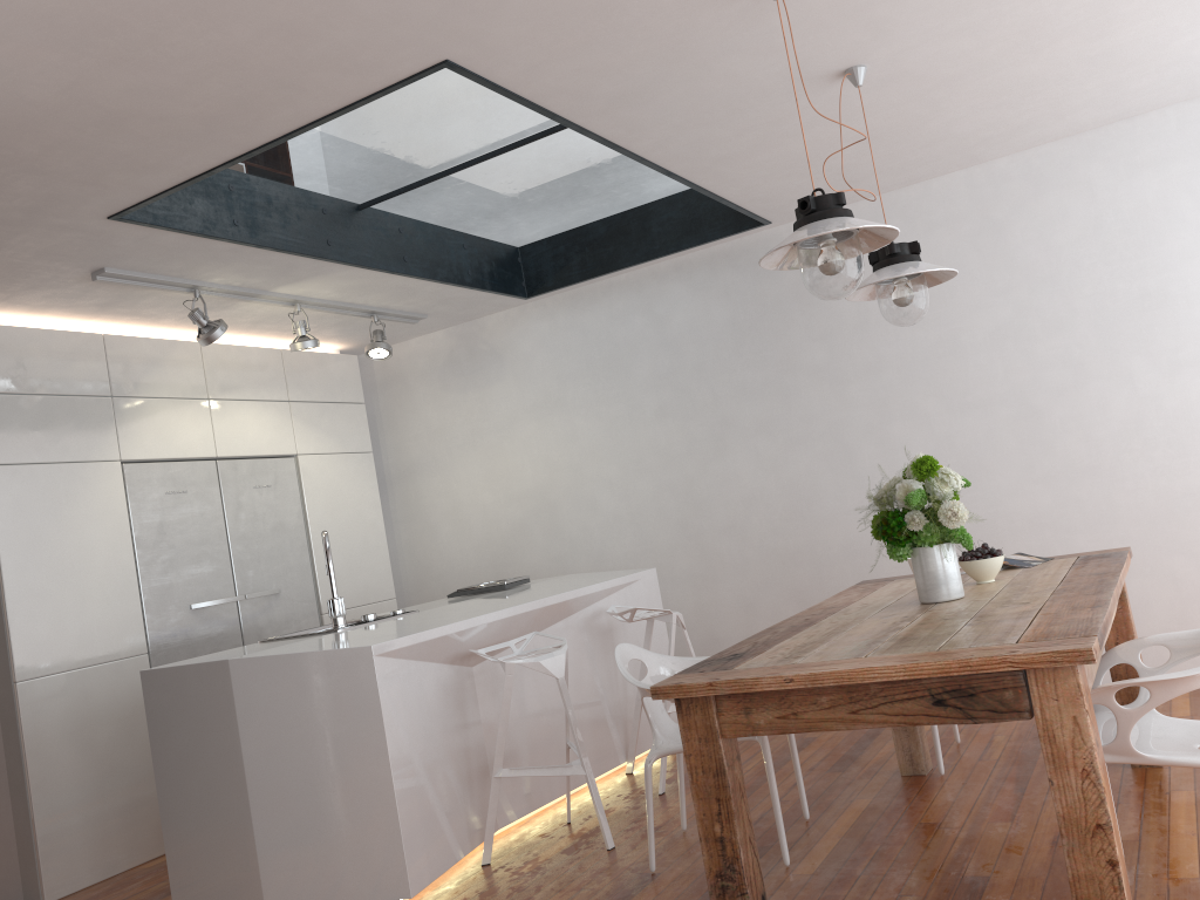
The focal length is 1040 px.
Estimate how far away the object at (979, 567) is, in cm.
335.1
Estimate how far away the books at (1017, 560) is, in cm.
370.8
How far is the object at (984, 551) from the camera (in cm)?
335.5
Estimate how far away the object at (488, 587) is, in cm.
516.9
